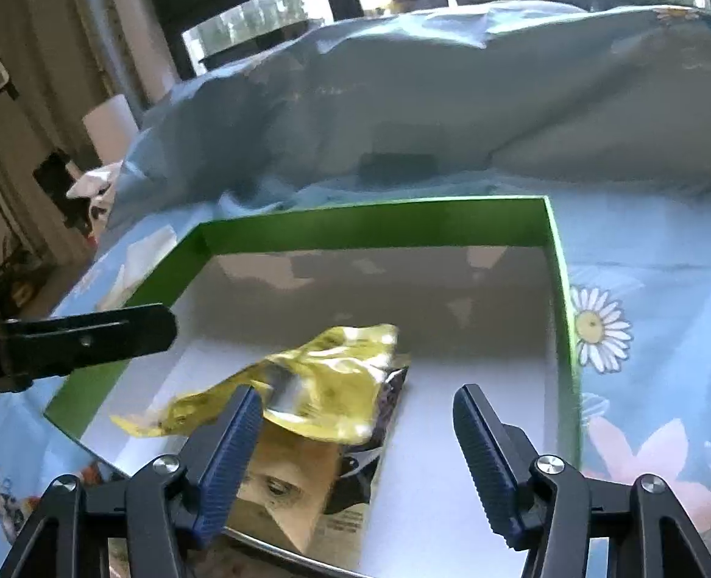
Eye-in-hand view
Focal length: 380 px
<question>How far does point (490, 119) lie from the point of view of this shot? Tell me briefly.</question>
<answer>Seen from the camera, point (490, 119) lies at a depth of 37.6 centimetres.</answer>
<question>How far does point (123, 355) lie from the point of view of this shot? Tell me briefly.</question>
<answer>Seen from the camera, point (123, 355) lies at a depth of 11.6 centimetres.</answer>
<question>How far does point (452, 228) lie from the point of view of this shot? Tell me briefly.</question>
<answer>Seen from the camera, point (452, 228) lies at a depth of 22.9 centimetres.</answer>
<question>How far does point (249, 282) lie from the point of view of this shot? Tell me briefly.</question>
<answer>Seen from the camera, point (249, 282) lies at a depth of 31.5 centimetres.</answer>
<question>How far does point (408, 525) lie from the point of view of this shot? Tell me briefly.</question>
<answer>Seen from the camera, point (408, 525) lies at a depth of 14.6 centimetres.</answer>
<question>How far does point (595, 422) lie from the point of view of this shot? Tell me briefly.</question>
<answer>Seen from the camera, point (595, 422) lies at a depth of 15.4 centimetres.</answer>
